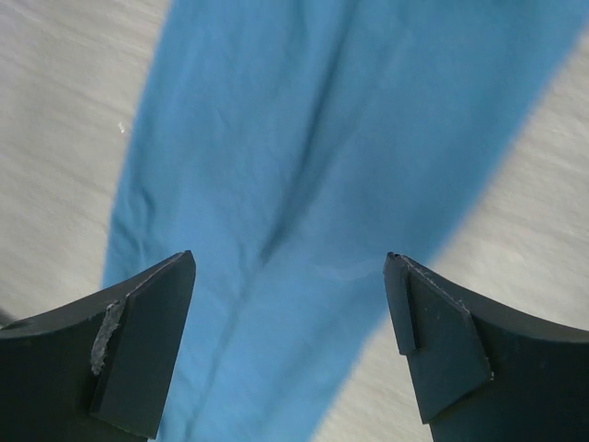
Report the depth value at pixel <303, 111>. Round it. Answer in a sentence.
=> In this image, the depth of pixel <303, 111> is roughly 9 inches.
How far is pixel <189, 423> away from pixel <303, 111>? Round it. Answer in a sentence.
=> Taking depth into account, pixel <189, 423> and pixel <303, 111> are 10 inches apart.
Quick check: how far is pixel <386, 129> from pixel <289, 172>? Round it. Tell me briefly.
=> The distance from pixel <386, 129> to pixel <289, 172> is 3 inches.
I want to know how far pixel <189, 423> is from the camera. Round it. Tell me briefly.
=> The picture puts pixel <189, 423> at a depth of 11 inches.
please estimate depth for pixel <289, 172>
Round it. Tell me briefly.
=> Along the camera's viewing axis, pixel <289, 172> is 10 inches out.
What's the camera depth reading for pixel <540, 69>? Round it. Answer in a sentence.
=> In this image, the depth of pixel <540, 69> is roughly 8 inches.
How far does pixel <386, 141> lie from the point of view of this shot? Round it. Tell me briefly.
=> Pixel <386, 141> lies at roughly 9 inches from the camera.
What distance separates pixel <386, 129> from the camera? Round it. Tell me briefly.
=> The range from the camera to pixel <386, 129> is 9 inches.
